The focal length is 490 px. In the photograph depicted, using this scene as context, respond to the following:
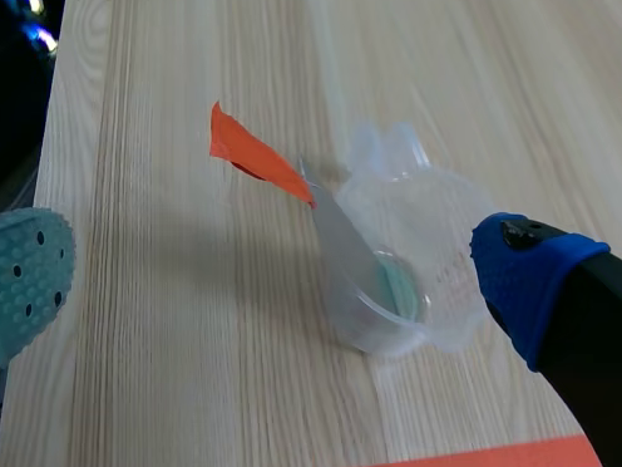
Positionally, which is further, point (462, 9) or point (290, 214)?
point (462, 9)

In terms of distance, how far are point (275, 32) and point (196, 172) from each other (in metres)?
0.160

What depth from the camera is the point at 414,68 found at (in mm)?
426

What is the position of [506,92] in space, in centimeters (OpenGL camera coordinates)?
(17.3, 12.5, -42.7)

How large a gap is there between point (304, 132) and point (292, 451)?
22.4cm

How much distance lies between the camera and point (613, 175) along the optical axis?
39.9cm

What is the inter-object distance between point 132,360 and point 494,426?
217mm

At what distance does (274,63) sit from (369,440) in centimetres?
29.5

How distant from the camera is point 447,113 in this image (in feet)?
1.332

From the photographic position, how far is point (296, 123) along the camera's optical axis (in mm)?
381

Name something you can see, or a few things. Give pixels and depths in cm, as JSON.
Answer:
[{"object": "cup", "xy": [408, 260], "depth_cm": 33.5}]

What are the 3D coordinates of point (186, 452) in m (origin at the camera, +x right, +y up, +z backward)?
(-0.067, -0.117, -0.266)

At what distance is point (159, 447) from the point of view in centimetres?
26.6

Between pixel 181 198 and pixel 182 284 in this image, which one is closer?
pixel 182 284

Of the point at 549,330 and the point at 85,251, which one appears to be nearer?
the point at 549,330

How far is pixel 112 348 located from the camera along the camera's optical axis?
287 mm

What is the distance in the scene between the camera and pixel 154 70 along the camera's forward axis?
0.387m

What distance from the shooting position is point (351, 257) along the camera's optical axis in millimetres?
331
